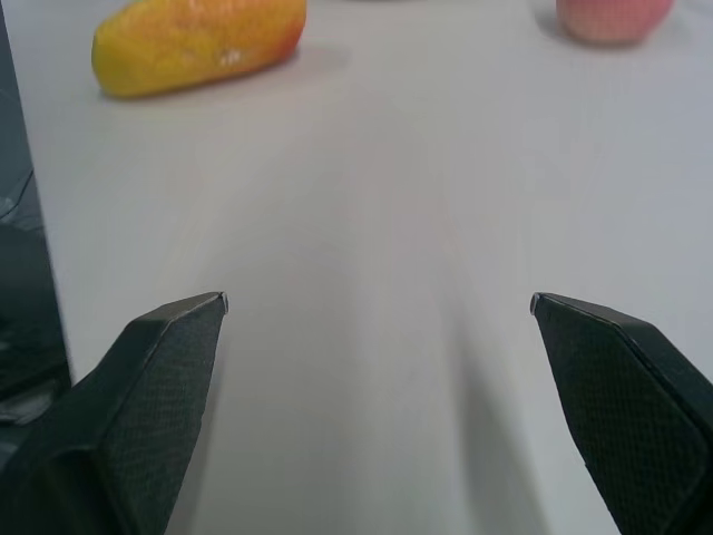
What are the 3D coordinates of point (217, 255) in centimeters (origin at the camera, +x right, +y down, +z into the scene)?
(-4.9, -0.4, 16.3)

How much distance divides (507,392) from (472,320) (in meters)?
0.025

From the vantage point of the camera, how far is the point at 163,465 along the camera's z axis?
6.7 cm

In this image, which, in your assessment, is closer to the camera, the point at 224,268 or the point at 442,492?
the point at 442,492

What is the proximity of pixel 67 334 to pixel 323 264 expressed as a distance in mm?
87

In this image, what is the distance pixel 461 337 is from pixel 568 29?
236mm

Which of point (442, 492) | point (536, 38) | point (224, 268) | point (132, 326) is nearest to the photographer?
point (132, 326)

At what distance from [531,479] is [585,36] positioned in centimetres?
26.2

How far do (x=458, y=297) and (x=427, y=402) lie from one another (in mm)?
39

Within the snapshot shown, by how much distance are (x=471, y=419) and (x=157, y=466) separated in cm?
8.3

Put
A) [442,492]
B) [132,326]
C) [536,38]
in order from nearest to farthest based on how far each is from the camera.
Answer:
1. [132,326]
2. [442,492]
3. [536,38]

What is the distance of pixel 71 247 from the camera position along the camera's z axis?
16.9 cm

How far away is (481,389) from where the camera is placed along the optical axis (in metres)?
0.125

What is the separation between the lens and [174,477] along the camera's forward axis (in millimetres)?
71

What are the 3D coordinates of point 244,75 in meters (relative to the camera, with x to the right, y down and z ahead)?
(-0.060, -0.108, 0.247)

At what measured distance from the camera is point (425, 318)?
5.58 inches

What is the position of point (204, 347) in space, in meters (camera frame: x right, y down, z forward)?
(-0.029, 0.016, 0.088)

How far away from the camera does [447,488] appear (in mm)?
109

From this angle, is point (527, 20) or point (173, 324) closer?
point (173, 324)

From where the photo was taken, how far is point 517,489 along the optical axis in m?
0.107

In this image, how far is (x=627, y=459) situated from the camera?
0.221ft

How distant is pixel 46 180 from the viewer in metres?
0.201

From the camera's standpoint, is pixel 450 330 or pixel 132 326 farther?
pixel 450 330
